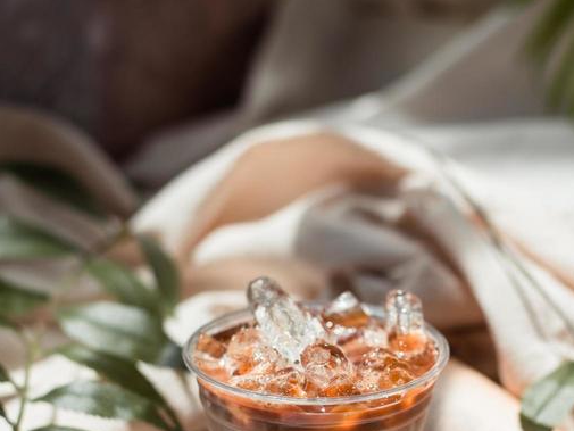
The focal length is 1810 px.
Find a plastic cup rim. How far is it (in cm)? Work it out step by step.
Location: (308, 400)
Opposite edges: (183, 359), (438, 373)
Size in the image = sqrt((438 - 183)**2 + (373 - 359)**2) = 255 px
Actual size ~ 9.0 cm
Depth = focal length * actual size / size in the image = 1810 * 9.0 / 255 = 63.9 cm
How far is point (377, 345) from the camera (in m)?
0.67
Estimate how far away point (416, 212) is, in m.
0.83
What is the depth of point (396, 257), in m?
0.83
